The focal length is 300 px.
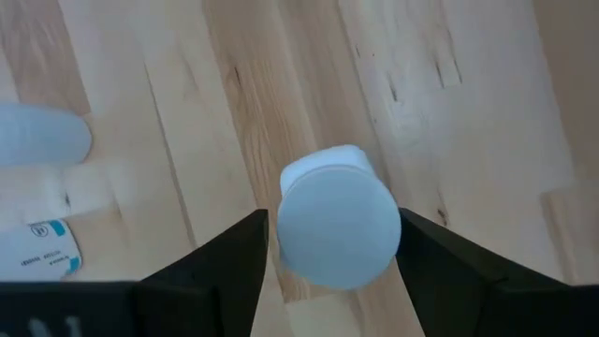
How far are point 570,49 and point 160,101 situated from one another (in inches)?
9.20

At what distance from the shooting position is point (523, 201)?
16.9 centimetres

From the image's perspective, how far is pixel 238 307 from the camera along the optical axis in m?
0.073

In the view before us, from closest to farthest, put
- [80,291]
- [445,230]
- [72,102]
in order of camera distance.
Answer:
1. [80,291]
2. [445,230]
3. [72,102]

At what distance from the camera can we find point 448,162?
172 millimetres

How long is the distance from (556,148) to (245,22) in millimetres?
189

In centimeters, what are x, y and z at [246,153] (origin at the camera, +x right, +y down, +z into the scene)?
(-3.4, -1.1, 18.3)

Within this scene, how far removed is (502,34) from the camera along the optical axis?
0.165 metres

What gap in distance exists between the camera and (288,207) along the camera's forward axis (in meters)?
0.090

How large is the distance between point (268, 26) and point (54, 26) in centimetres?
13.8

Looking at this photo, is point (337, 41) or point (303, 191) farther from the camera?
point (337, 41)

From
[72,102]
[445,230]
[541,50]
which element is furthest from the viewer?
[72,102]

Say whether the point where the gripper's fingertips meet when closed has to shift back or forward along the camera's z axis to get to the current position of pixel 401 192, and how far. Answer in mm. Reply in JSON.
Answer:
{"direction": "forward", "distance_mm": 66}

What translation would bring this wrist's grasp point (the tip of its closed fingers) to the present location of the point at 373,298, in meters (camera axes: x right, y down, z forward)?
(0.031, 0.057, 0.071)

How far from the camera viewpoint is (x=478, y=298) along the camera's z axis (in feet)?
0.201

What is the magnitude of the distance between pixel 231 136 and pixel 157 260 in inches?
3.65

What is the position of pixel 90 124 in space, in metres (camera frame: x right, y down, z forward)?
(-0.136, -0.029, 0.193)

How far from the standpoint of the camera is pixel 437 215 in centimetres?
17.4

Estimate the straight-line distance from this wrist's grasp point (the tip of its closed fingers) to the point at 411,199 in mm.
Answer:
83

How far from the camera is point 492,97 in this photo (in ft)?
0.549

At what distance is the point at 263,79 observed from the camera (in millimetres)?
180

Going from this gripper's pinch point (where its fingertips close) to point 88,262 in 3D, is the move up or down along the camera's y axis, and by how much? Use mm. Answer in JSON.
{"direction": "down", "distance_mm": 41}

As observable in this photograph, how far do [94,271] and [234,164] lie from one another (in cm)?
11.8

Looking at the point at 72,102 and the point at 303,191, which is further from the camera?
the point at 72,102

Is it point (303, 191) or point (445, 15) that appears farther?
point (445, 15)

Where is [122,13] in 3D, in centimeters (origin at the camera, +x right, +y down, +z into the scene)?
(-11.2, -9.7, 18.7)

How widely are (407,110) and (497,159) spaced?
0.056 meters
